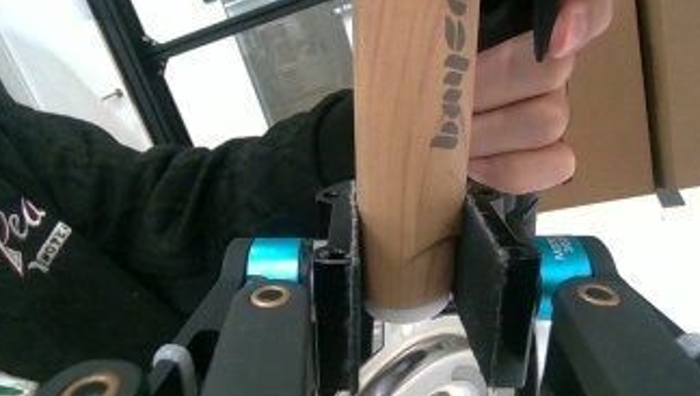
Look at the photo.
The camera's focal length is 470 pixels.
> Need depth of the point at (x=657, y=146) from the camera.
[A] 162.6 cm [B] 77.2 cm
A
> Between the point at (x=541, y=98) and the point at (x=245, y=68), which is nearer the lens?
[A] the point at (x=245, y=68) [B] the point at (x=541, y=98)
B
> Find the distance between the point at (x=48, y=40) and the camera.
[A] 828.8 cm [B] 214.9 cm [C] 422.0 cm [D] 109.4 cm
B
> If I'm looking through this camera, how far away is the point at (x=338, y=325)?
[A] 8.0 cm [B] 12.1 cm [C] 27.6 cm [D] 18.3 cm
A
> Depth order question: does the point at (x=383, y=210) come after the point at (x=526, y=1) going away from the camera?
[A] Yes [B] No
B
